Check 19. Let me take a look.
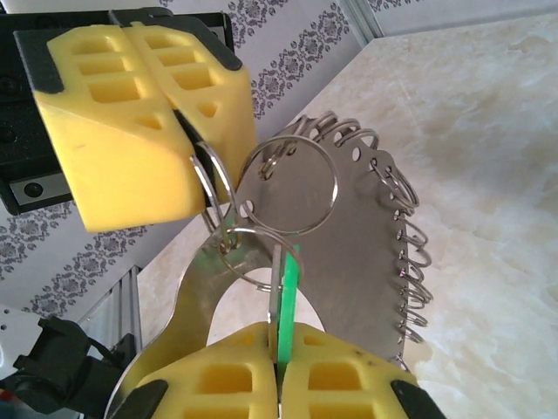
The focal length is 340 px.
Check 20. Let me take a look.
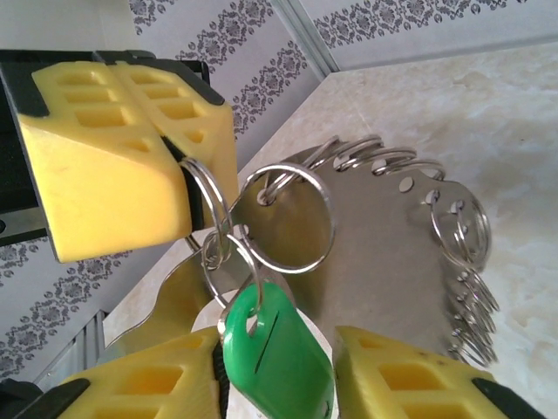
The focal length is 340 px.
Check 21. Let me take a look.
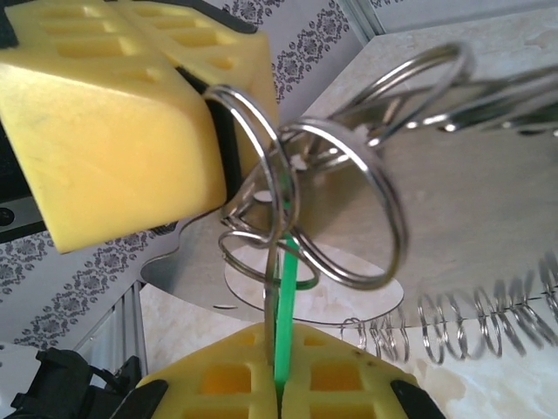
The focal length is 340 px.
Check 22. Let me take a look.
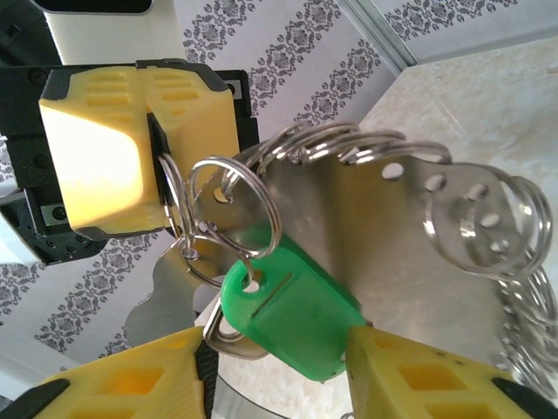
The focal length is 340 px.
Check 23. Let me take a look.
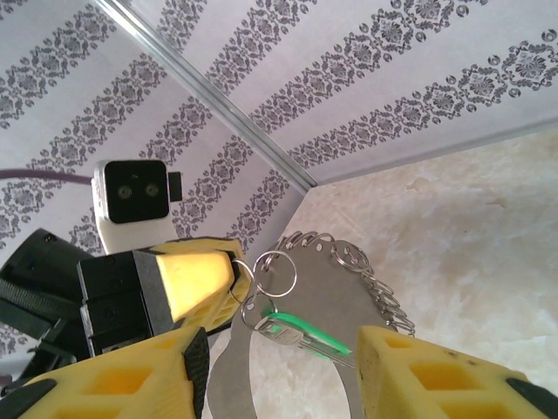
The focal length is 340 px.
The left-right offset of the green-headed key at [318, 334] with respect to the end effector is 2cm right.
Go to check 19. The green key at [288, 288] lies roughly 3cm from the fingertips.
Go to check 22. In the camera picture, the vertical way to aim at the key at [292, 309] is up.
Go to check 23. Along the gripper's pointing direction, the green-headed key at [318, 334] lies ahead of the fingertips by 6cm.
